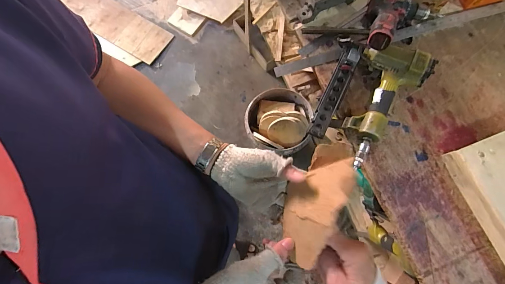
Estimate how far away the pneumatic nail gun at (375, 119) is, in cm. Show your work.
Edges: (437, 60), (354, 168)
Physical size ≈ 33.1 cm
Size in the image = √((437 − 354)² + (168 − 60)²) = 136 px
Focal length ≈ 260 px
Distance from the camera = focal length × physical size ÷ size in the image = 260 × 33.1 ÷ 136 = 63.3 cm
